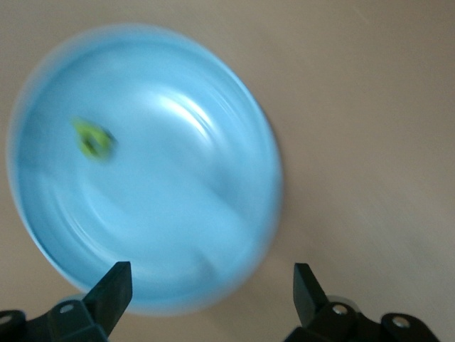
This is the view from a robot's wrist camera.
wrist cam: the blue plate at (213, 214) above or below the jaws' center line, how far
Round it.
3 centimeters up
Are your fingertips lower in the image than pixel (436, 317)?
no
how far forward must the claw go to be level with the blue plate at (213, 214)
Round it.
5 centimeters
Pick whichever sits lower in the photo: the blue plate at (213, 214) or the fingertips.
the fingertips
